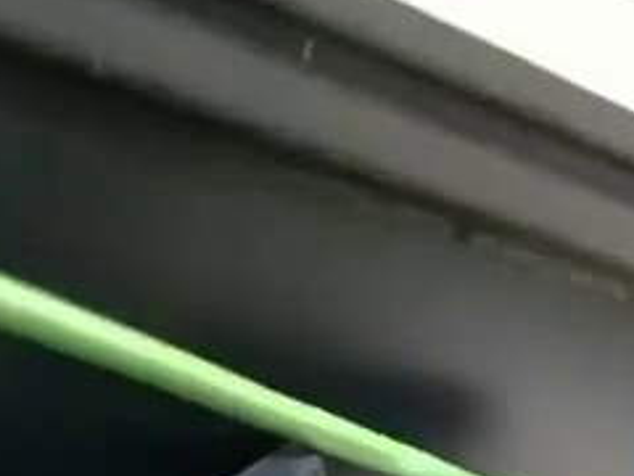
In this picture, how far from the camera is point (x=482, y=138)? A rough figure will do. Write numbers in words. Ten centimetres.
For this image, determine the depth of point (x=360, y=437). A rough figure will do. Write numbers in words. Ten centimetres.
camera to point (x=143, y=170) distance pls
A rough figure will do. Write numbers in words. Ten centimetres.
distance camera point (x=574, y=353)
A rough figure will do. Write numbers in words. Twelve centimetres.
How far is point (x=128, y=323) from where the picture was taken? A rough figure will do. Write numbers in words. Ten centimetres.
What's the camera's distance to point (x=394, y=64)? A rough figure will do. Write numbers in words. Ten centimetres.
